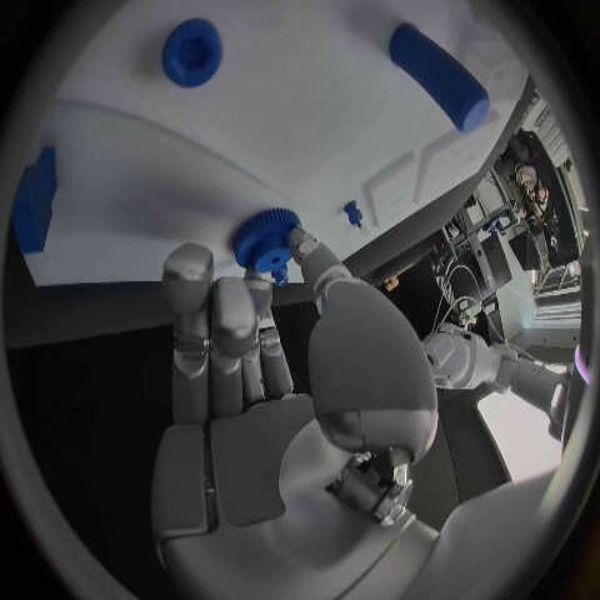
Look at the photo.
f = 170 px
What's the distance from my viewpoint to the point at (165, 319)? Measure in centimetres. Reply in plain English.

The depth is 20.0 cm.

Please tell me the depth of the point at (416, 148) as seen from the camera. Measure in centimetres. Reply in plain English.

9.4 cm.

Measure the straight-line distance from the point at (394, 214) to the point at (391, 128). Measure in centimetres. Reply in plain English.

14.1 cm

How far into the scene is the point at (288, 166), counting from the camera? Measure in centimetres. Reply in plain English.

Depth: 7.6 cm.

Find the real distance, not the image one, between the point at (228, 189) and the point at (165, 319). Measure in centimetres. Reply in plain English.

That's roughly 20.3 cm.

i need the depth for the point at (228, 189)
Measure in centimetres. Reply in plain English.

Roughly 8.3 cm.

